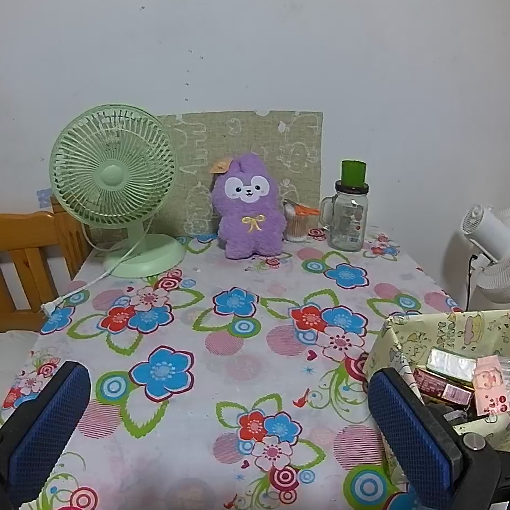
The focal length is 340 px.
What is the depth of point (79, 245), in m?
0.736
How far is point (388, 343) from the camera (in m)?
0.307
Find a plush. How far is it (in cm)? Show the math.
Pixel: (249, 207)
Edges: (215, 211), (281, 201)
Size in pixels = sqrt((281 - 215)^2 + (211 - 201)^2) = 67 px
True size ≈ 13.8 cm
Distance from the camera = focal length * true size / size in pixels = 340 * 13.8 / 67 = 70.0 cm
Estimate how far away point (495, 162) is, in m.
0.734
